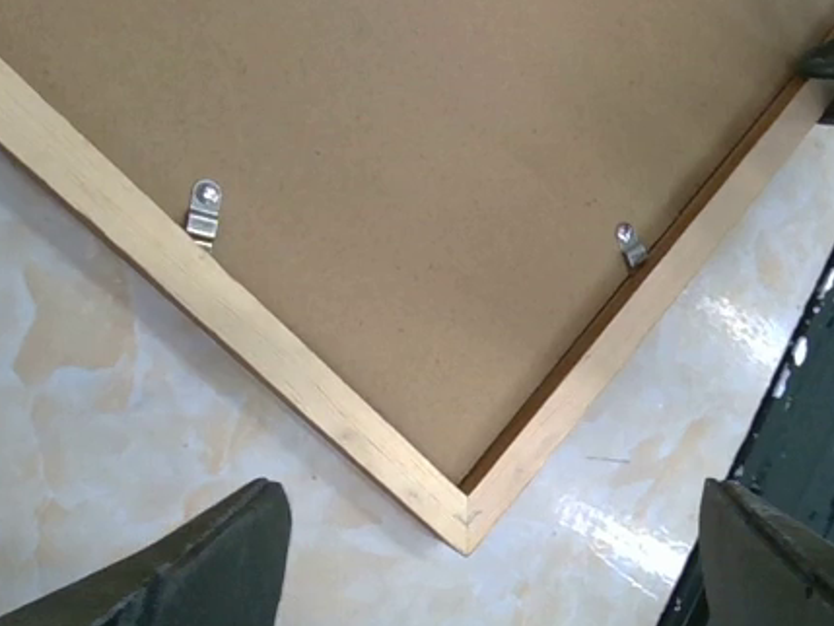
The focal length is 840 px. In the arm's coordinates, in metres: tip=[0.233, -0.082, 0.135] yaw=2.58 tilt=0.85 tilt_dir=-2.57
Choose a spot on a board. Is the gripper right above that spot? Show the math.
Board: pixel (448, 100)
Going straight down, the gripper lands at: (335, 421)
Gap right in the picture ~ 0.039 m
Gap up in the picture ~ 0.096 m
Picture right, in the arm's axes = (cos(yaw), sin(yaw)) = (cos(2.58), sin(2.58)) = (-0.846, 0.533)
Picture up, in the arm's axes = (-sin(yaw), cos(yaw)) = (-0.533, -0.846)
Move = gap right * picture right + gap up * picture up = 0.039 * (-0.846, 0.533) + 0.096 * (-0.533, -0.846) = (-0.084, -0.060) m
New position = tip + move = (0.233, -0.082) + (-0.084, -0.060) = (0.149, -0.142) m
Distance to move = sqrt((-0.084)**2 + (-0.060)**2) = 0.103 m
Lined up (within 0.02 m)? 0.103 >= 0.02, so no
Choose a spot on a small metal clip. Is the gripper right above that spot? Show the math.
Small metal clip: pixel (208, 193)
Going straight down, the gripper lands at: (335, 421)
Gap right in the picture ~ -0.033 m
Gap up in the picture ~ 0.064 m
Picture right, in the arm's axes = (cos(yaw), sin(yaw)) = (cos(2.58), sin(2.58)) = (-0.846, 0.533)
Picture up, in the arm's axes = (-sin(yaw), cos(yaw)) = (-0.533, -0.846)
Move = gap right * picture right + gap up * picture up = -0.033 * (-0.846, 0.533) + 0.064 * (-0.533, -0.846) = (-0.006, -0.072) m
New position = tip + move = (0.233, -0.082) + (-0.006, -0.072) = (0.227, -0.154) m
Distance to move = sqrt((-0.006)**2 + (-0.072)**2) = 0.072 m
Lined up (within 0.02 m)? 0.072 >= 0.02, so no
